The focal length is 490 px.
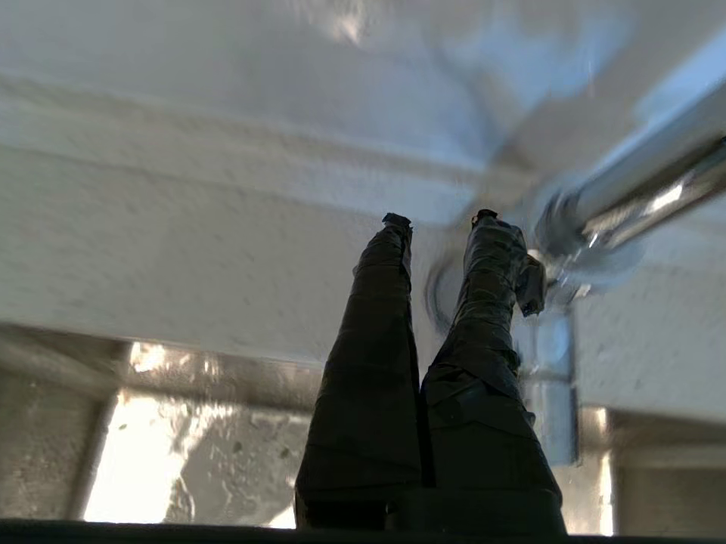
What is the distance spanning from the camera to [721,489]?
0.359 meters

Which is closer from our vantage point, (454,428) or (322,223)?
(454,428)

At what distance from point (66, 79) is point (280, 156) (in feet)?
0.330

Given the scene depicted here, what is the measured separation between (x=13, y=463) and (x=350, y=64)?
1.047 feet

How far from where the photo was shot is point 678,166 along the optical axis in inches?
4.64

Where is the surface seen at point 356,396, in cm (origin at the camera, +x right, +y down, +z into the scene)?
(-0.1, 2.2, 8.8)

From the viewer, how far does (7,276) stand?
237 millimetres

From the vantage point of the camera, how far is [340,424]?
0.083 meters

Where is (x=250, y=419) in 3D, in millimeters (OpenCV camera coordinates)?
(-99, 131, 433)

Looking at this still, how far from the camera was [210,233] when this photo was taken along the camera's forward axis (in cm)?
25.9

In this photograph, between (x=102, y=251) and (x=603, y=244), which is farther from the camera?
(x=102, y=251)

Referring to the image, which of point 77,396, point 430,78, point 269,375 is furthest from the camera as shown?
point 77,396

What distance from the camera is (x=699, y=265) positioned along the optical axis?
0.301 m

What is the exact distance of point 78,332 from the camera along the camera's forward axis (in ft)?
0.790

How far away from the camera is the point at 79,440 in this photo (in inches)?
15.35

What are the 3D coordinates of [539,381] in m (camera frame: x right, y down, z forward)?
(0.069, 0.043, 0.191)

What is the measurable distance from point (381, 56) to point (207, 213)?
0.125 m

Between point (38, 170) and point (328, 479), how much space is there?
25.3cm

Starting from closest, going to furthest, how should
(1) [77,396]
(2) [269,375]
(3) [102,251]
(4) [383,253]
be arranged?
(4) [383,253] < (3) [102,251] < (2) [269,375] < (1) [77,396]

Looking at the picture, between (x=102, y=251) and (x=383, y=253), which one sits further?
(x=102, y=251)

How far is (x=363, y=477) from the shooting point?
0.074m

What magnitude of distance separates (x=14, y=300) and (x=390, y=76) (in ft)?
0.674

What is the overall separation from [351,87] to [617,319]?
8.06 inches
